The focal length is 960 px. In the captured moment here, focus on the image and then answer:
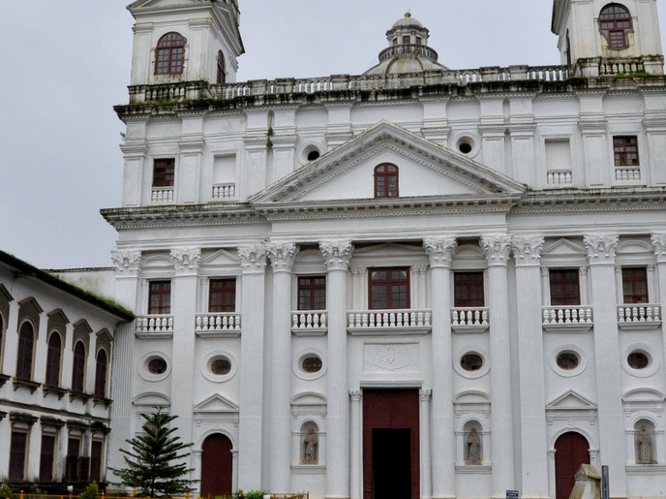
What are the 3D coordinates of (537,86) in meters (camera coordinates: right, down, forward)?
(8.46, -6.72, 39.70)

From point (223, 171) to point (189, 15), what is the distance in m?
7.73

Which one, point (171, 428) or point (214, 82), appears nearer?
point (171, 428)

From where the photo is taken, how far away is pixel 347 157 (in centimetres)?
3887

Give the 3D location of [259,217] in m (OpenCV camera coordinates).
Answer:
(-3.03, -1.33, 39.88)

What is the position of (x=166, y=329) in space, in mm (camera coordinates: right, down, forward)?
(-6879, 3318, 40052)

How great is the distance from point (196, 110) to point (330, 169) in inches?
274

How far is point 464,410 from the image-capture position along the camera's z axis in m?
37.5

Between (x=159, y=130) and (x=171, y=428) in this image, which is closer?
(x=171, y=428)

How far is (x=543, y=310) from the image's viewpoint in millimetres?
37818

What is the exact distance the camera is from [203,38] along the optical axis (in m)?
42.9

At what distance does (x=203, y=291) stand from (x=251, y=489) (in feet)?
27.3

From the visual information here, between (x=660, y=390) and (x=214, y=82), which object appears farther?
(x=214, y=82)

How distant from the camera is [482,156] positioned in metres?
39.6

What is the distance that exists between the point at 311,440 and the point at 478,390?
6818mm

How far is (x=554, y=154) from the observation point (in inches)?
1565

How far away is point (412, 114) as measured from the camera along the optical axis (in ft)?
134

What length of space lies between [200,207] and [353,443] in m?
11.4

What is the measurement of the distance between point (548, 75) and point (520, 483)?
54.6ft

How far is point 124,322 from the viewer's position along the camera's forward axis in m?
40.2

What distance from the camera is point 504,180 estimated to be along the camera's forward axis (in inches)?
1474
